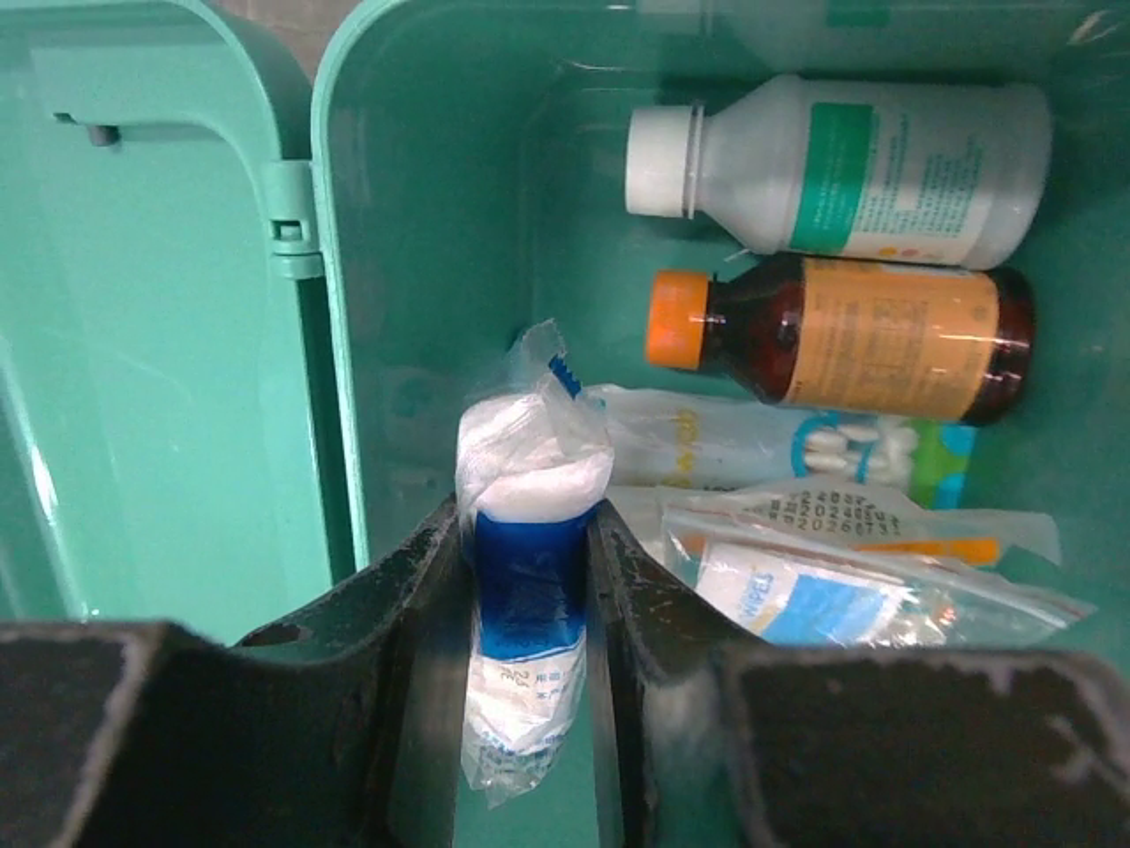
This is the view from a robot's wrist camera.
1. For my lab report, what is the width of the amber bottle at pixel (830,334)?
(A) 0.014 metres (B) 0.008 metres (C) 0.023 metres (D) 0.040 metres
(D) 0.040 metres
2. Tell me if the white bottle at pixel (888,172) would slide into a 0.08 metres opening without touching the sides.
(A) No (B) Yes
(B) Yes
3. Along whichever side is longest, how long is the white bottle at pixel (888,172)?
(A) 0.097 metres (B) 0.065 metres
(A) 0.097 metres
